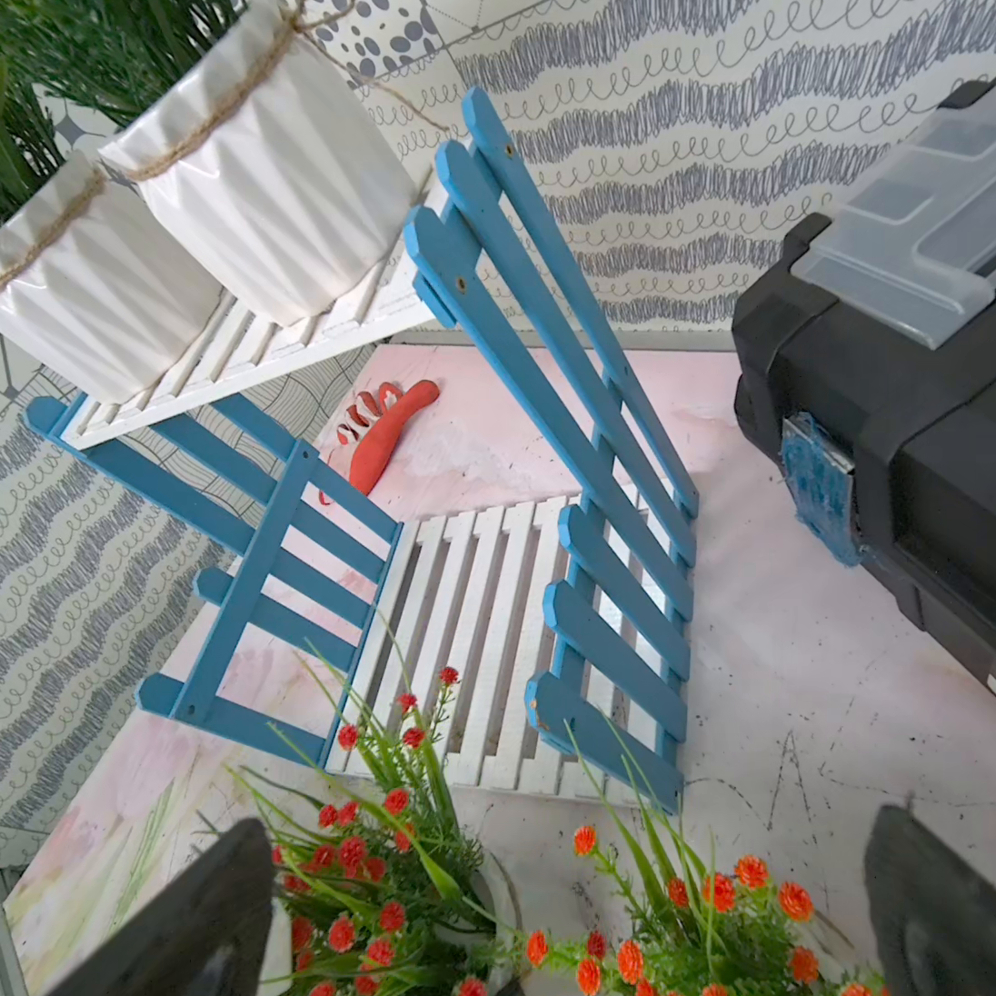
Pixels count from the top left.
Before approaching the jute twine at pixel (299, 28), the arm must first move 99 mm left and 132 mm up.
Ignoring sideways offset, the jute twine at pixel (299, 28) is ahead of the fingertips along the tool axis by 209 mm.
